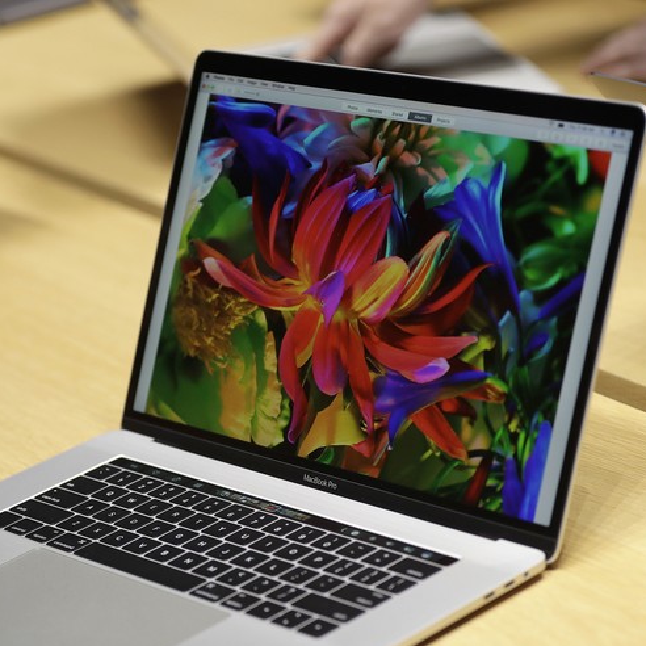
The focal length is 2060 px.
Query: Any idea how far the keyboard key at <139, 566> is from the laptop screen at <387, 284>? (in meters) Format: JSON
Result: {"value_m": 0.194}
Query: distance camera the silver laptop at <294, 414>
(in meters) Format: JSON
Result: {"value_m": 1.079}
